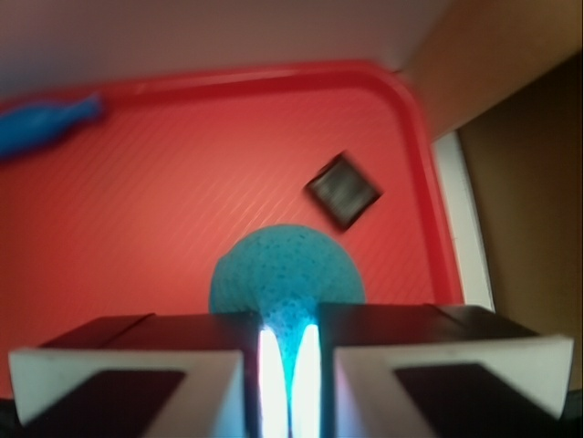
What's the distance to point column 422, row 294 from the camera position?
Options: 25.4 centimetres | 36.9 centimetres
25.4 centimetres
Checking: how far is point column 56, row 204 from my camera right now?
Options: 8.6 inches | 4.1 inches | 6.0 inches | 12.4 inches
8.6 inches
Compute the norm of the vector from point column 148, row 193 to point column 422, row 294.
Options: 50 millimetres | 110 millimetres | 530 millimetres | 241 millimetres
241 millimetres
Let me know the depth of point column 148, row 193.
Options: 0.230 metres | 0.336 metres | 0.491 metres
0.230 metres
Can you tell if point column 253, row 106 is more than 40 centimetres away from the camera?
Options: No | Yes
No
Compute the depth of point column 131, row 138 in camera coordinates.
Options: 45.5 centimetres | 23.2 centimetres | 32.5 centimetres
23.2 centimetres
